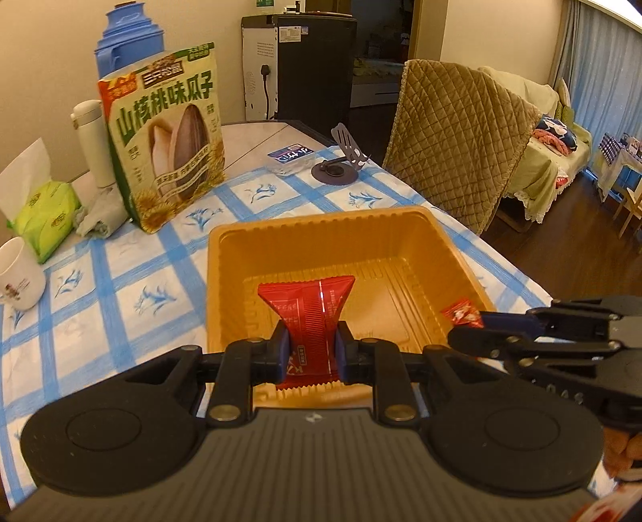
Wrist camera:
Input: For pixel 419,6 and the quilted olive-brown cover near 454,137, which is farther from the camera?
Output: Probably pixel 419,6.
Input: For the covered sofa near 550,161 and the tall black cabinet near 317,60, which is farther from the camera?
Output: Probably the covered sofa.
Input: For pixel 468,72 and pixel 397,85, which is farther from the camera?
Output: Probably pixel 397,85.
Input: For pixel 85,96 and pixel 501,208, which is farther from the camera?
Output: Probably pixel 501,208.
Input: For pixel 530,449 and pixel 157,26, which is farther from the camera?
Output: Probably pixel 157,26.
